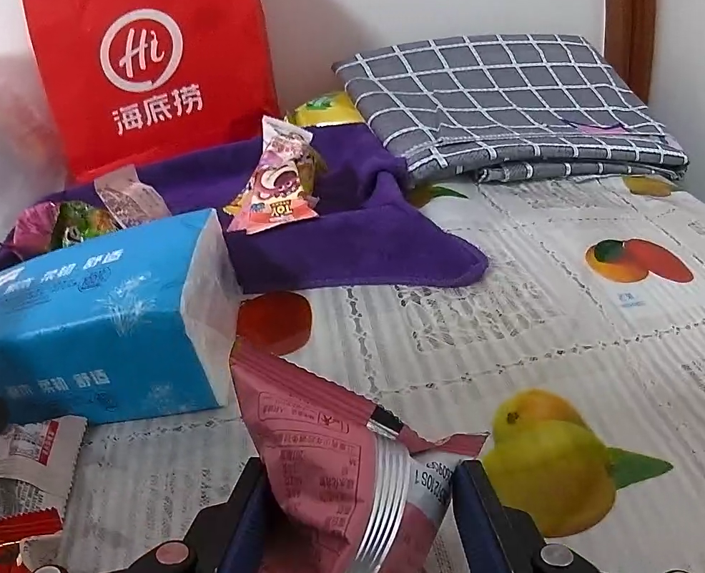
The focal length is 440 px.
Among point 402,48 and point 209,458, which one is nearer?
point 209,458

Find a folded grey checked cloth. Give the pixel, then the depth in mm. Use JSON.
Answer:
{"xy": [507, 101], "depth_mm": 411}

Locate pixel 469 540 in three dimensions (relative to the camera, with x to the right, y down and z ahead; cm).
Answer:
(2.7, 5.7, 8.6)

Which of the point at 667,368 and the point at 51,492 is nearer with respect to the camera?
the point at 51,492

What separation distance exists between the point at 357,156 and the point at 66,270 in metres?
0.254

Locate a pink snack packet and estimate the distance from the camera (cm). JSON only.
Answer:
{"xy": [339, 516], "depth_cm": 8.9}

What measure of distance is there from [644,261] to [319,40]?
1.372 feet

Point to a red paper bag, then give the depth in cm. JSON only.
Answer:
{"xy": [156, 51], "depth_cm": 34.4}

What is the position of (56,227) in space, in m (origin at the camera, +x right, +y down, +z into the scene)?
(-0.203, -0.049, 0.254)

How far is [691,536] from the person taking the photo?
0.100 meters

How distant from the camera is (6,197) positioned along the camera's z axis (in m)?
0.359

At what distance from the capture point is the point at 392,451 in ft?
0.328

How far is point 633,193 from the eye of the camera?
32.8 cm

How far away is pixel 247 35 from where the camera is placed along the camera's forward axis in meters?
0.355

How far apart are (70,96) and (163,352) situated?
1.185 ft

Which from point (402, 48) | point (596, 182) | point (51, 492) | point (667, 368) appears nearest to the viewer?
point (51, 492)

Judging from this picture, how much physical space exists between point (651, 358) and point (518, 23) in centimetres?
48.6

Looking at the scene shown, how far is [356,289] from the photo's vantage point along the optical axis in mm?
238

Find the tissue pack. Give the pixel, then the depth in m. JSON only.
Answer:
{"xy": [99, 322], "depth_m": 0.151}

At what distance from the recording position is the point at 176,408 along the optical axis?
17.5 cm

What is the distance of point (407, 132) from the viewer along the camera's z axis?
347mm
